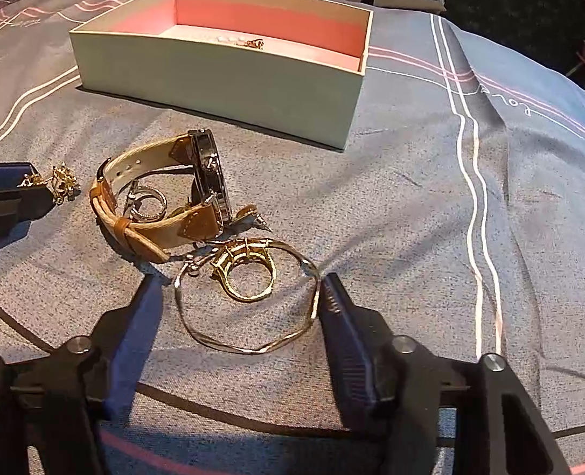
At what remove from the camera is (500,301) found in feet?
0.439

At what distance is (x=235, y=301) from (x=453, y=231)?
0.360ft

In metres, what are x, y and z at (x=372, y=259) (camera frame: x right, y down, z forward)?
(0.033, 0.010, 0.135)

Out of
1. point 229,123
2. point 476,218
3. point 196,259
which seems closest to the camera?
point 196,259

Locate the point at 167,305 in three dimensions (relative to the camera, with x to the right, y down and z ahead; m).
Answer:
(-0.044, 0.026, 0.113)

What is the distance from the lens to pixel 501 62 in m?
0.317

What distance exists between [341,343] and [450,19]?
2.454m

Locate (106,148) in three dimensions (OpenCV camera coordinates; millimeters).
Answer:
(-101, -47, 156)

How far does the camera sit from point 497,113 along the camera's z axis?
8.54 inches

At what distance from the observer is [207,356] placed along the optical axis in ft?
0.337

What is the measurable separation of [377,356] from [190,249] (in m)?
0.084

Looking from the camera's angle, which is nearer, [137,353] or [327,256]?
[137,353]

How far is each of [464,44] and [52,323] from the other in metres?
0.469

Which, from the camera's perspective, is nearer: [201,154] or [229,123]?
[201,154]

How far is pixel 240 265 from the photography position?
12.8 cm

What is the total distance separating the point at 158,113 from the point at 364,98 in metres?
0.145

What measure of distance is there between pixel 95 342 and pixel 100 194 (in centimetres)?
7.3

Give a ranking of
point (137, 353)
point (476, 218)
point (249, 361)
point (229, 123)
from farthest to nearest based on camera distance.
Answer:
1. point (229, 123)
2. point (476, 218)
3. point (249, 361)
4. point (137, 353)

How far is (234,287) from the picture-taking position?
12.2cm

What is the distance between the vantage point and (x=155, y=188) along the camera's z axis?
0.482 ft

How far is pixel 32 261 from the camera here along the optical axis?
10.8 centimetres

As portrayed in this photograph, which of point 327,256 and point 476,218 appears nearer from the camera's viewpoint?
point 327,256

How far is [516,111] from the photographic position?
23.3 centimetres
